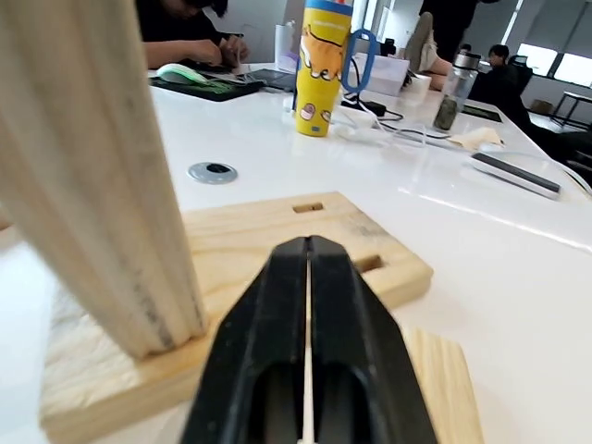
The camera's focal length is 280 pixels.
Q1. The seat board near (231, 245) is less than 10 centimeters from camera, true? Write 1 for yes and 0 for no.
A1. 0

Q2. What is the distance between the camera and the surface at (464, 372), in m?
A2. Approx. 0.146 meters.

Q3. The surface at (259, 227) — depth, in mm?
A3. Approx. 227 millimeters.

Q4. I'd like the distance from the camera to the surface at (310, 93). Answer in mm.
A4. Approx. 509 millimeters.

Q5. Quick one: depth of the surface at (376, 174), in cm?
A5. Approx. 43.3 centimeters.

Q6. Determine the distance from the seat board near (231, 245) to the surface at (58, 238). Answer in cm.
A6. Approx. 13.0 centimeters.

